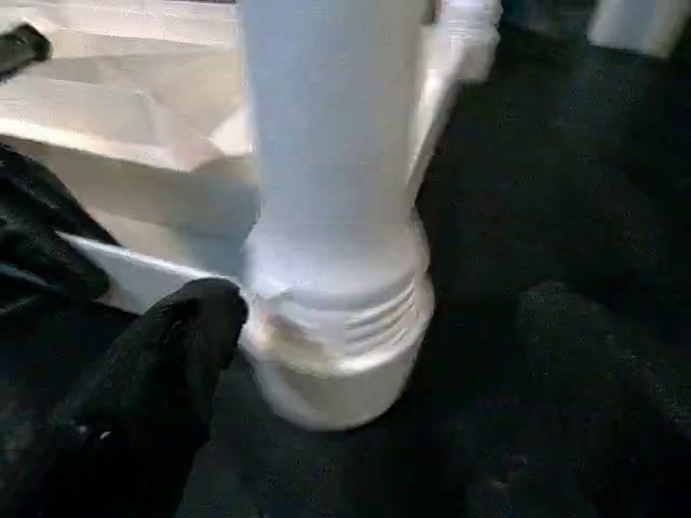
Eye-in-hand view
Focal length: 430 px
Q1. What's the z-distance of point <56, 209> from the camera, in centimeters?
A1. 19.0 cm

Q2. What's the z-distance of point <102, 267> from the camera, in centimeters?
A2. 18.9 cm

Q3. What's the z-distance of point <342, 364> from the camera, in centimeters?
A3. 14.4 cm

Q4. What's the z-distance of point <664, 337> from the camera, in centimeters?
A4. 19.6 cm

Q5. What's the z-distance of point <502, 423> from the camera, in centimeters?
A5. 16.7 cm

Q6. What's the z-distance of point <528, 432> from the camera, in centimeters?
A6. 16.4 cm

